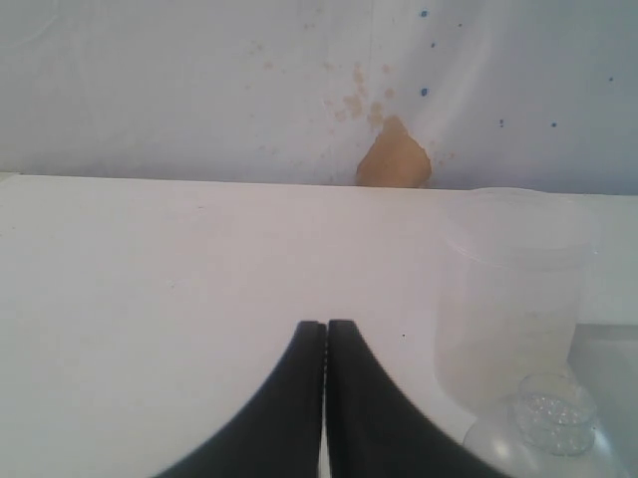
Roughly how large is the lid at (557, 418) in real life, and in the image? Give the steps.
True span ≈ 5.1 cm
Edge pixels: (529, 376), (580, 453)
Span in the image = √((580 − 529)² + (453 − 376)²) = 92 px
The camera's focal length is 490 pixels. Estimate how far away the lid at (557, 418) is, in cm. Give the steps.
Depth = focal length × true span / span in the image = 490 × 5.1 / 92 = 27.2 cm
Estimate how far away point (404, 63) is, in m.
0.67
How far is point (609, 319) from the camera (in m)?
0.44
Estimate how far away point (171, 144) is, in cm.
75.9
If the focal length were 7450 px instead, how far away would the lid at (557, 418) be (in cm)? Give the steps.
Depth = focal length × true span / span in the image = 7450 × 5.1 / 92 = 413.0 cm
